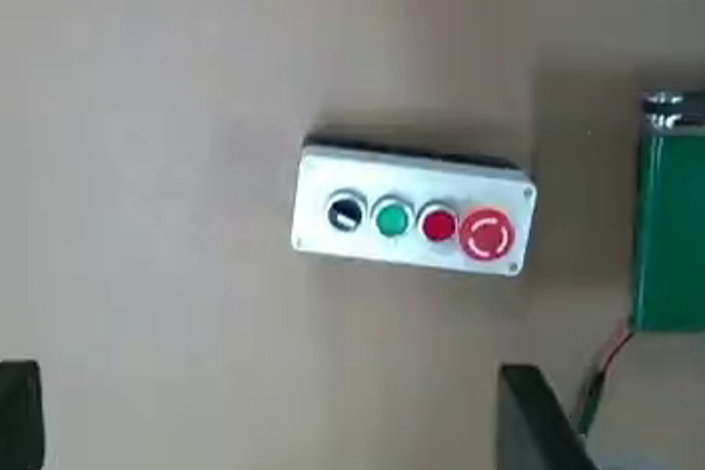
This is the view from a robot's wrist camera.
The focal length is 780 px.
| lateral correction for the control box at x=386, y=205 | 51 millimeters to the right |
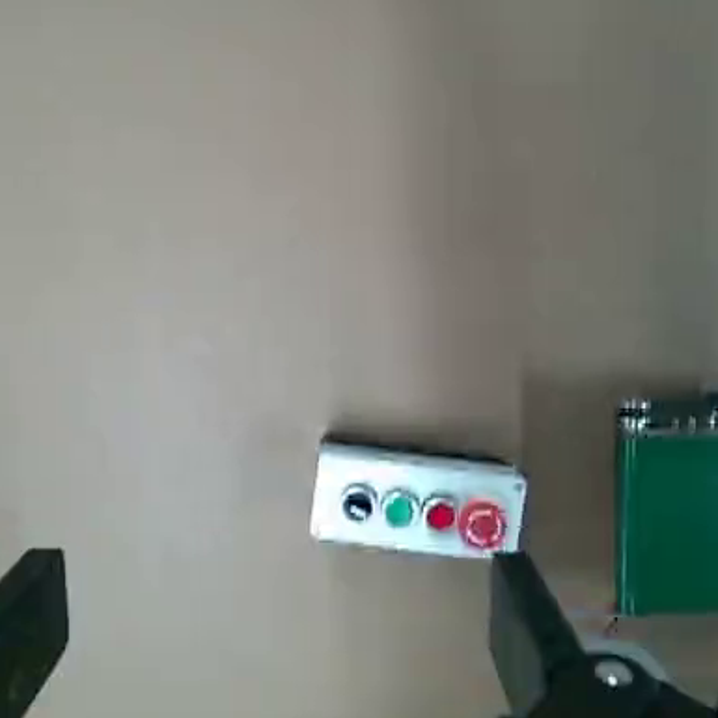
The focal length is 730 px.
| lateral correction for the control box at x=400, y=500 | 64 millimeters to the right |
